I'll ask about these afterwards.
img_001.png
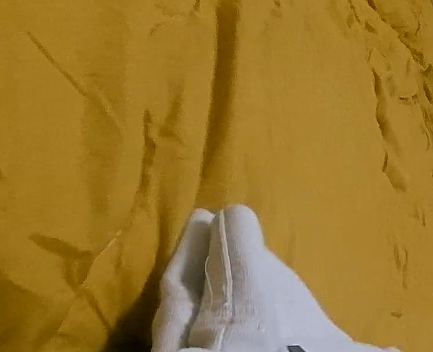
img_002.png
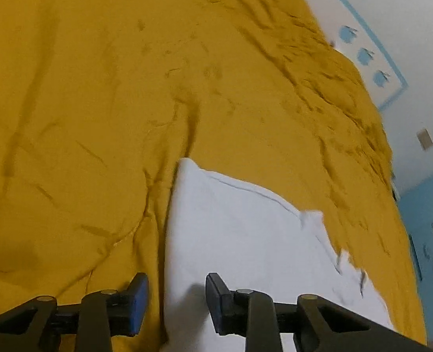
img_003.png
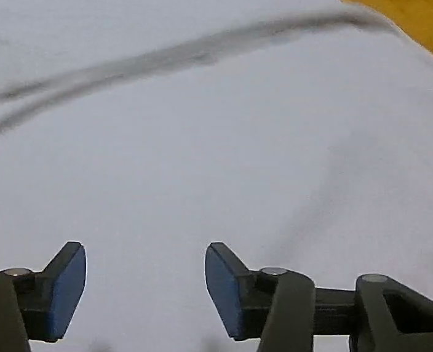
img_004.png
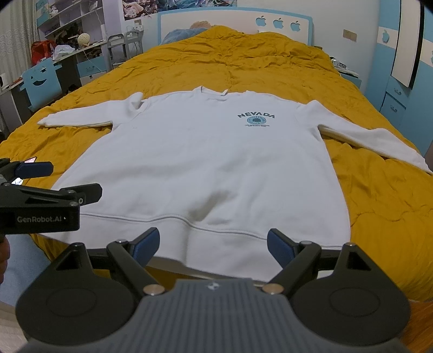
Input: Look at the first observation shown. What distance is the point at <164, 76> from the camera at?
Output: about 16.2 cm
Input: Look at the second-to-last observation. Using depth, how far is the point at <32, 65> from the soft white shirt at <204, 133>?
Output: about 15.4 cm
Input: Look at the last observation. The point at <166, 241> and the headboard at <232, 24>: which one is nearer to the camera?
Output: the point at <166, 241>
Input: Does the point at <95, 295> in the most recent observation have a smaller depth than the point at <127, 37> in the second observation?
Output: yes
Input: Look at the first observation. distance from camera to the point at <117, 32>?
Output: about 14.5 cm
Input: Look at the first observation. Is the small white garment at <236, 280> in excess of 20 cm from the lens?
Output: no
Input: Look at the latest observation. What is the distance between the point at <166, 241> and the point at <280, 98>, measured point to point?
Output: about 58.0 cm
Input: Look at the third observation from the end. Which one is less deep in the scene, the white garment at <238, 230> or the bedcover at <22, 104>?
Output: the bedcover
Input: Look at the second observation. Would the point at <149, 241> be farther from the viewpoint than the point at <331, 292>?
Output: no
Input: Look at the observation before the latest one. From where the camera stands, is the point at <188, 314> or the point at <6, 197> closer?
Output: the point at <188, 314>
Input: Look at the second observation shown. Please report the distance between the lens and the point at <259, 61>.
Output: about 65.9 cm
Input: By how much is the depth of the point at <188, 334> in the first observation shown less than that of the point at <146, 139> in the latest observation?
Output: 28.5 cm
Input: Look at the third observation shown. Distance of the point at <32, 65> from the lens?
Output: about 34.3 cm
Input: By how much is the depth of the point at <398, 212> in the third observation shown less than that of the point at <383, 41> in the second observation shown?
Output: 114.1 cm
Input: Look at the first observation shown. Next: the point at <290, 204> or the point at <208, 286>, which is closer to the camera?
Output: the point at <208, 286>
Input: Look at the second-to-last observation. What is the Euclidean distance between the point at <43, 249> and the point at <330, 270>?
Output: about 15.8 cm
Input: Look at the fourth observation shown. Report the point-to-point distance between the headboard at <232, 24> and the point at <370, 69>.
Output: about 157.6 cm
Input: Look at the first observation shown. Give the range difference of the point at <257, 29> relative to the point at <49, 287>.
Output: about 15.5 cm
